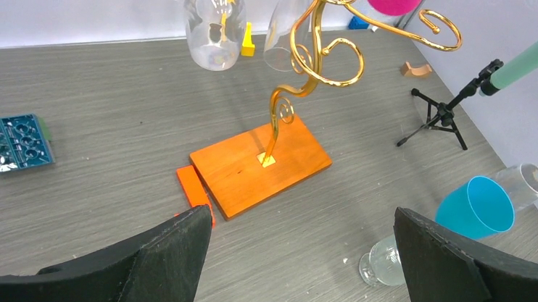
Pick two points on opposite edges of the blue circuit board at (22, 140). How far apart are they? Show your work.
Real span ≈ 6.7 cm
Edges: (18, 115), (27, 168)
Apparent span = √((27 − 18)² + (168 − 115)²) = 54 px
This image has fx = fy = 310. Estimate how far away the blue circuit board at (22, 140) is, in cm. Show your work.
Distance from the camera = focal length × real span ÷ apparent span = 310 × 6.7 ÷ 54 = 38.5 cm
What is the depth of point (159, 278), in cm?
9.7
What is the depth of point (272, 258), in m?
0.466
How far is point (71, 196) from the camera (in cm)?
41.8
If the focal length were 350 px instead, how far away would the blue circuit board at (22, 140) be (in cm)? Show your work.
Distance from the camera = focal length × real span ÷ apparent span = 350 × 6.7 ÷ 54 = 43.4 cm
